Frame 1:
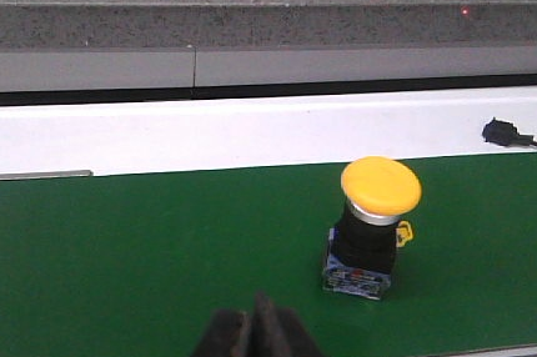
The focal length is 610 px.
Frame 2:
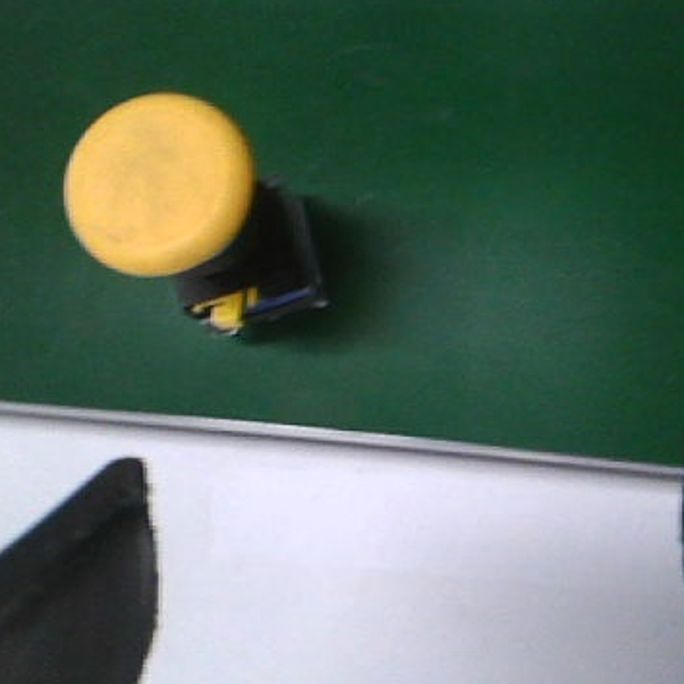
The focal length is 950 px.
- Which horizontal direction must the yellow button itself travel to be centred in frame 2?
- right
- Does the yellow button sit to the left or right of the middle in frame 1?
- right
